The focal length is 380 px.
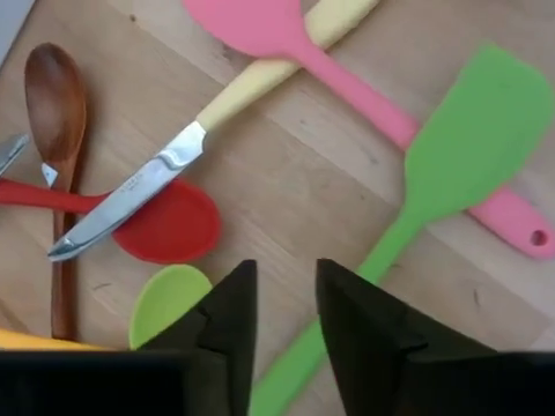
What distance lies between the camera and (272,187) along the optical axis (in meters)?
0.197

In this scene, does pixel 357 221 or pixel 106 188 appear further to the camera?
pixel 106 188

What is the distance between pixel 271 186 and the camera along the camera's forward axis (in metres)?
0.197

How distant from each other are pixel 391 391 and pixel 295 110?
0.511 feet

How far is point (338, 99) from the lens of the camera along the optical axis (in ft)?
0.630

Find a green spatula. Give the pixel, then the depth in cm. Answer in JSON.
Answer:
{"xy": [467, 127], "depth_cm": 16.1}

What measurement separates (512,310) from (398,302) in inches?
5.05

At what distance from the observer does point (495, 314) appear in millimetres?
176

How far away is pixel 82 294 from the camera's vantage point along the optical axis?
212 millimetres

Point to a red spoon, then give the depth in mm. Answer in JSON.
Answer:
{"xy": [167, 220], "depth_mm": 187}

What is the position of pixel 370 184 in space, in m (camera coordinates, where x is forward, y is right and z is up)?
(0.188, 0.045, 0.012)

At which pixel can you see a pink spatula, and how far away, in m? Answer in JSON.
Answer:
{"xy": [341, 69], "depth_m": 0.180}

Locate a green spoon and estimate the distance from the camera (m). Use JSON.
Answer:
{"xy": [167, 303], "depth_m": 0.186}

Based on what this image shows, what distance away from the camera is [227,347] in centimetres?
5.8

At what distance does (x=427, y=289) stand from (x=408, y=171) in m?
0.058

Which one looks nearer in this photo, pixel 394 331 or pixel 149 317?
pixel 394 331

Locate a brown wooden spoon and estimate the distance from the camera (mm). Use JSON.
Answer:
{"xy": [57, 116], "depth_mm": 207}

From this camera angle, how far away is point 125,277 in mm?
209

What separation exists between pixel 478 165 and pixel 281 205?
9.0cm

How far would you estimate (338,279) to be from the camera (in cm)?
9.1

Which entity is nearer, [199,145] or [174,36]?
[199,145]

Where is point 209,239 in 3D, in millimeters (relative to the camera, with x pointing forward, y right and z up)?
(184, -34, -16)
